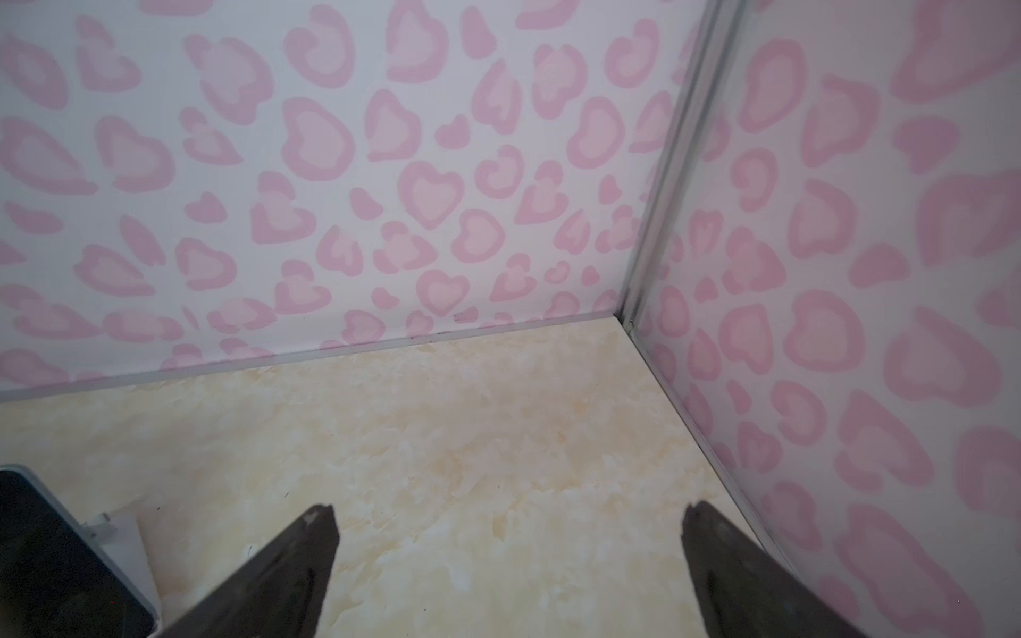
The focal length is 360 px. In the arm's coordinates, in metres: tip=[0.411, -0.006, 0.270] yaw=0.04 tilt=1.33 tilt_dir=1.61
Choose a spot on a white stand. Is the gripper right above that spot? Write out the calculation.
White stand: pixel (119, 546)
Spot straight below the gripper: below the image
Gap right in the image: about -0.337 m
Gap up in the image: about 0.075 m
Image right, in the arm's axes = (cos(yaw), sin(yaw)) = (cos(0.04), sin(0.04)) = (0.999, 0.040)
Image up, in the arm's axes = (-sin(yaw), cos(yaw)) = (-0.040, 0.999)
Move = gap right * image right + gap up * image up = -0.337 * (0.999, 0.040) + 0.075 * (-0.040, 0.999) = (-0.340, 0.061) m
Target = tip + move = (0.411, -0.006) + (-0.340, 0.061) = (0.071, 0.055) m
Distance to move = sqrt((-0.340)^2 + 0.061^2) = 0.345 m
Lined up (within 0.02 m)? 0.345 >= 0.02, so no
